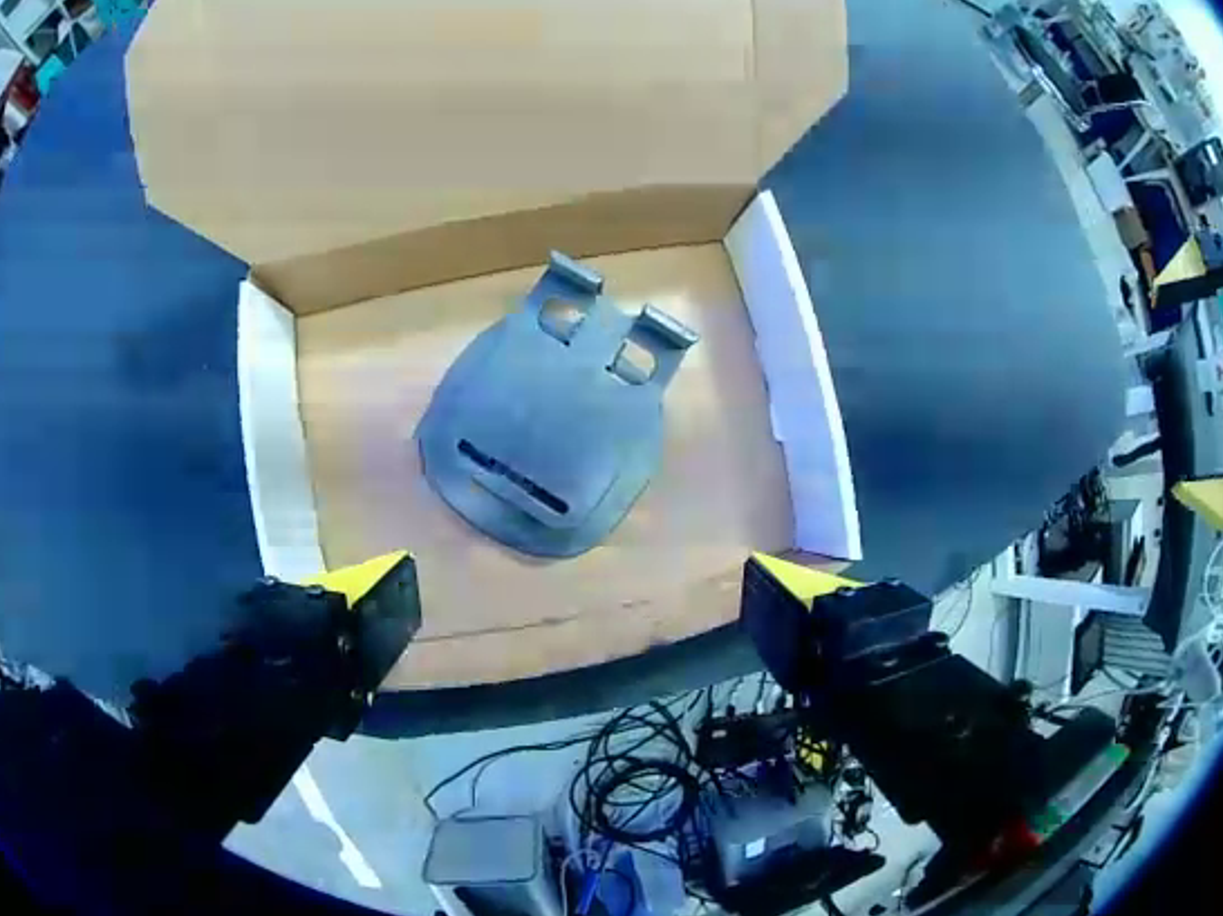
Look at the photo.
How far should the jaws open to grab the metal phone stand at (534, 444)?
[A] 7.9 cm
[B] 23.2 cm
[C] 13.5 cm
[A] 7.9 cm
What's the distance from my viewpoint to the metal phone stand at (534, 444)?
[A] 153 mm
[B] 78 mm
[A] 153 mm
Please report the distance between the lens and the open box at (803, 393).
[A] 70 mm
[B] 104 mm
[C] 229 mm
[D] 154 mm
[D] 154 mm
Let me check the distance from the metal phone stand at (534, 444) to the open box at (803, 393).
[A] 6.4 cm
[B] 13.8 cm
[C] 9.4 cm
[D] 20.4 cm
[C] 9.4 cm
